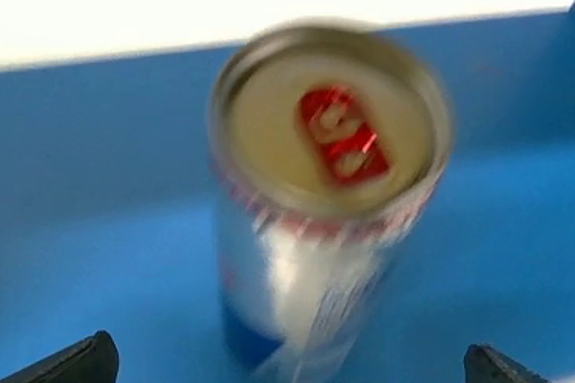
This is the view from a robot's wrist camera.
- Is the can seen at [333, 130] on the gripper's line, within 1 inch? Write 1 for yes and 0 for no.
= 0
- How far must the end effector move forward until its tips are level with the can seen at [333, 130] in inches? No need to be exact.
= 1
